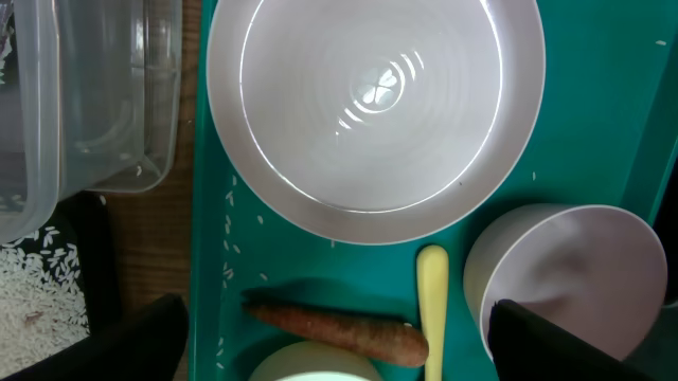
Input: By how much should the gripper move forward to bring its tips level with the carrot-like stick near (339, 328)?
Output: 9.0 centimetres
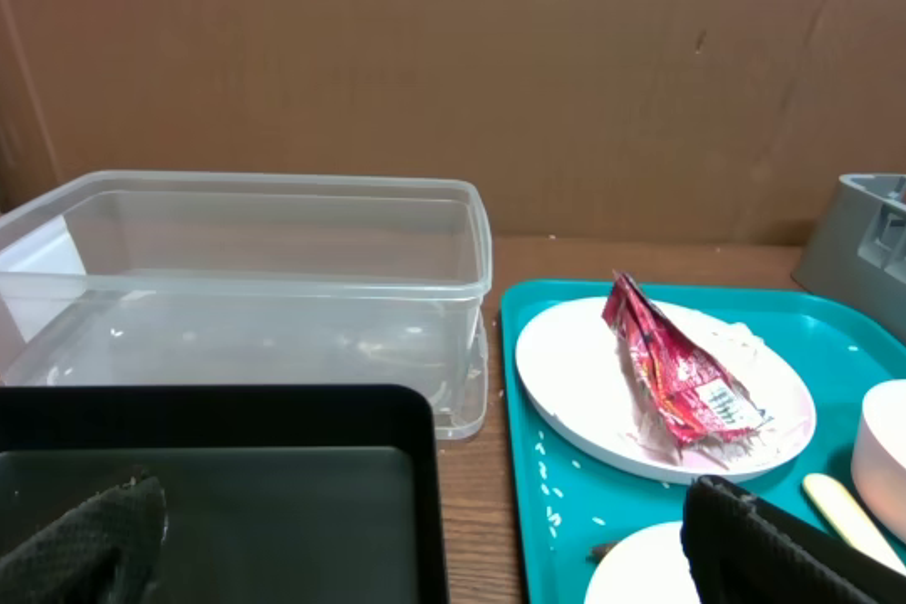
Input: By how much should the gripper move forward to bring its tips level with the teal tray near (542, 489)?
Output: 15.4 centimetres
